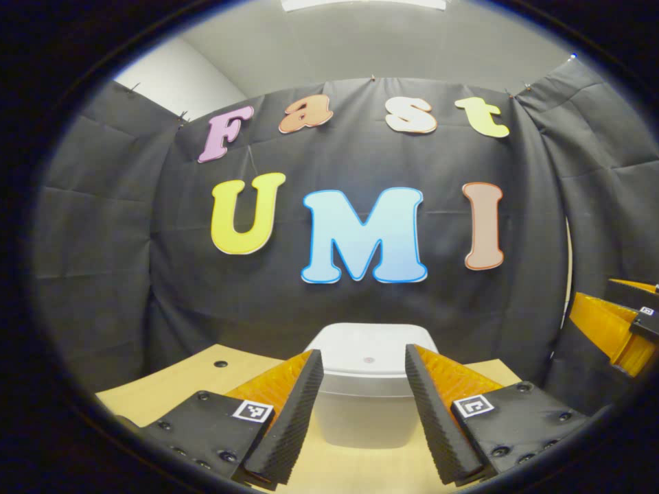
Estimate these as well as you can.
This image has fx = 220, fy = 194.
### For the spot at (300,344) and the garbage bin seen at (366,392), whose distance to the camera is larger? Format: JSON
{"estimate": "spot at (300,344)"}

